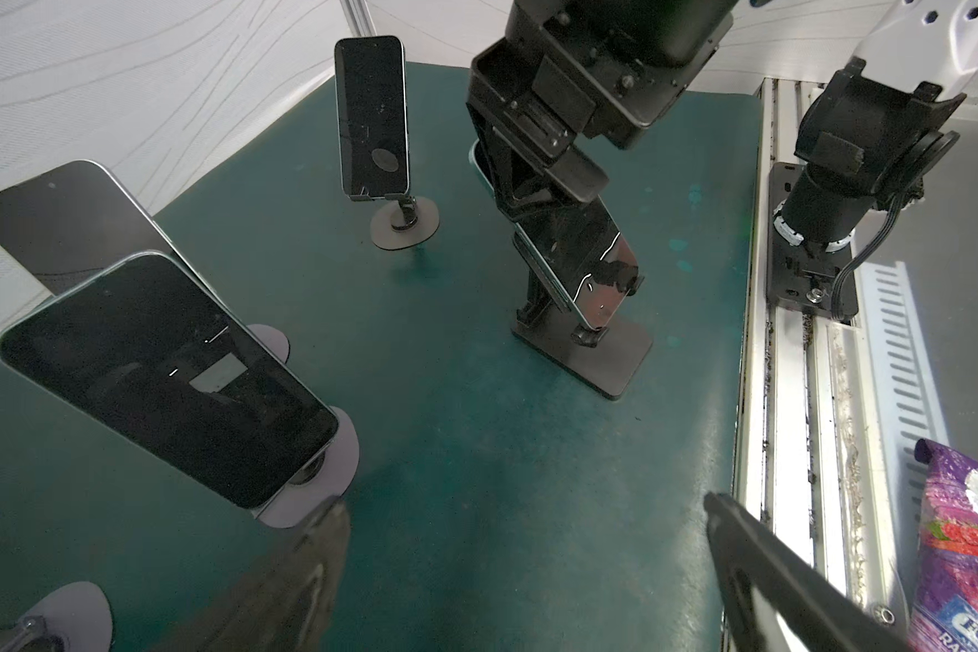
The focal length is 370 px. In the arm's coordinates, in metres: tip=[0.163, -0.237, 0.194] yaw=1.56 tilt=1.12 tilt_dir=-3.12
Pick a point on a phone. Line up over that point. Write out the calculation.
Phone: pixel (135, 345)
Spot straight below the gripper: (549, 572)
Error right in the picture ≈ -0.194 m
Error up in the picture ≈ 0.079 m
Picture right, in the arm's axes = (cos(yaw), sin(yaw)) = (cos(1.56), sin(1.56)) = (0.011, 1.000)
Picture up, in the arm's axes = (-sin(yaw), cos(yaw)) = (-1.000, 0.011)
Move = error right × picture right + error up × picture up = -0.194 × (0.011, 1.000) + 0.079 × (-1.000, 0.011) = (-0.081, -0.193) m
Goal = tip + move = (0.163, -0.237) + (-0.081, -0.193) = (0.082, -0.430) m
Length of the move = √((-0.081)² + (-0.193)²) = 0.209 m
Already lined up (within 0.02 m)? 0.209 ≥ 0.02, so no
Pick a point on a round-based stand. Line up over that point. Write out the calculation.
Round-based stand: pixel (297, 500)
Spot straight below the gripper: (549, 572)
Error right in the picture ≈ -0.185 m
Error up in the picture ≈ 0.043 m
Picture right, in the arm's axes = (cos(yaw), sin(yaw)) = (cos(1.56), sin(1.56)) = (0.011, 1.000)
Picture up, in the arm's axes = (-sin(yaw), cos(yaw)) = (-1.000, 0.011)
Move = error right × picture right + error up × picture up = -0.185 × (0.011, 1.000) + 0.043 × (-1.000, 0.011) = (-0.045, -0.185) m
Goal = tip + move = (0.163, -0.237) + (-0.045, -0.185) = (0.118, -0.422) m
Length of the move = √((-0.045)² + (-0.185)²) = 0.190 m
Already lined up (within 0.02 m)? 0.190 ≥ 0.02, so no
